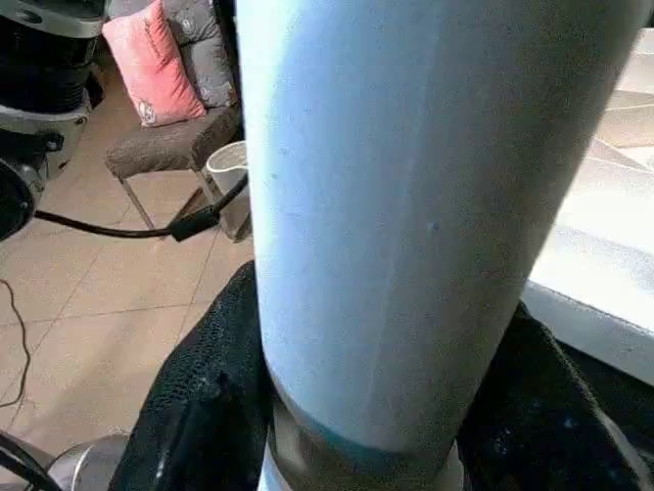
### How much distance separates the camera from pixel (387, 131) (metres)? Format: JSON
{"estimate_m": 0.042}

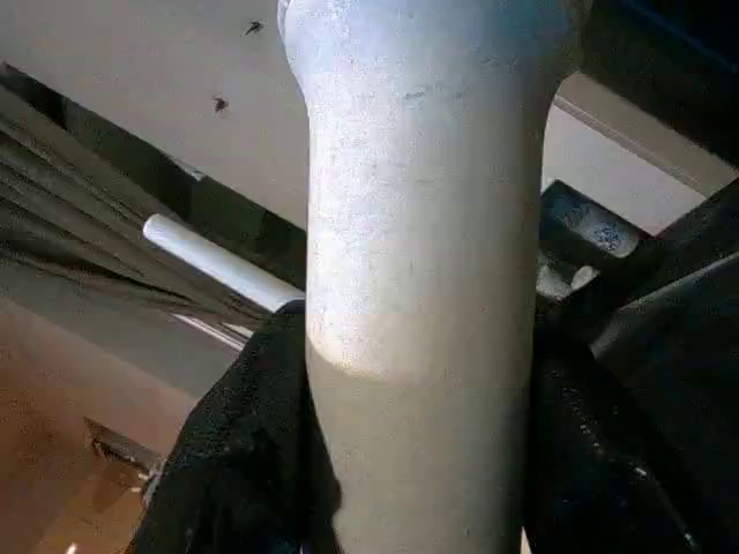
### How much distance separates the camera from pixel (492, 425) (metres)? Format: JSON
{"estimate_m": 0.074}

